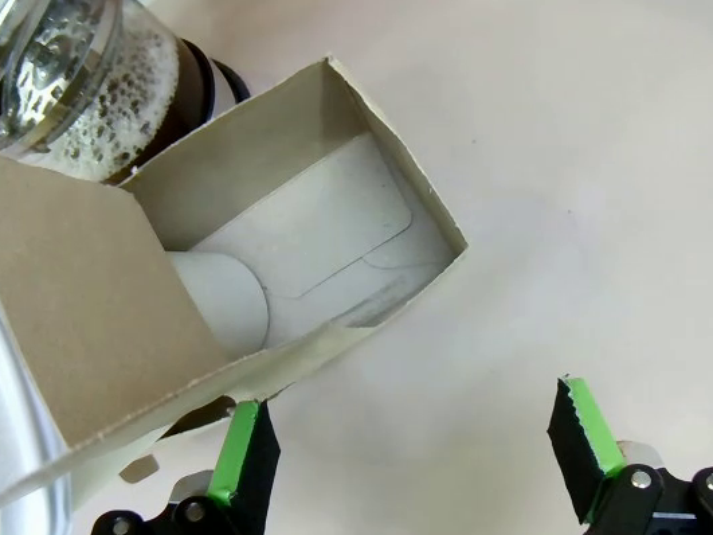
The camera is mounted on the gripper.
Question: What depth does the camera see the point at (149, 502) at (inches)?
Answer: 10.4 in.

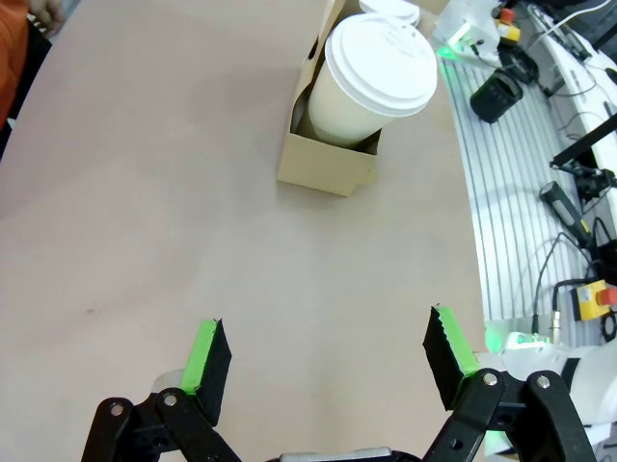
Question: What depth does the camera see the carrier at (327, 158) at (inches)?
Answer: 12.7 in.

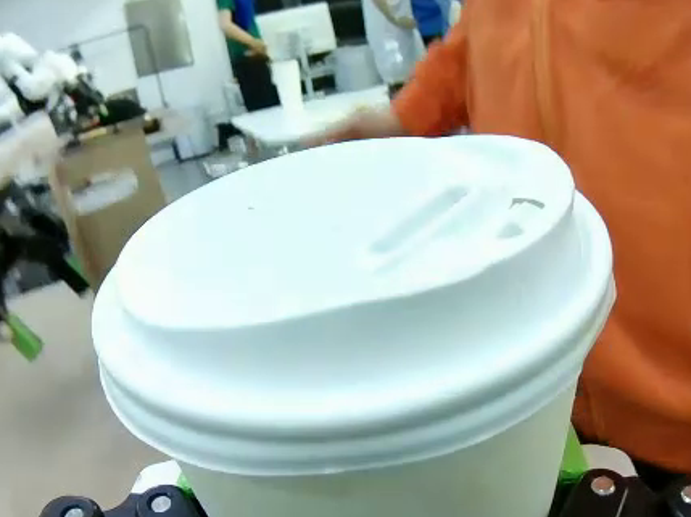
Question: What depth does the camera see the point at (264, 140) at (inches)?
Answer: 62.2 in.

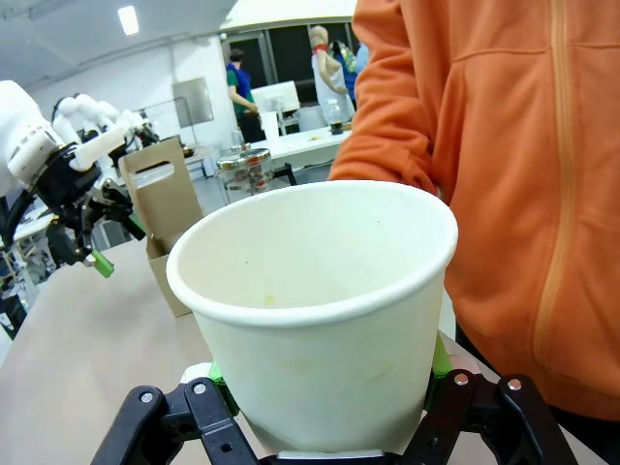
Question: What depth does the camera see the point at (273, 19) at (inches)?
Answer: 217.5 in.

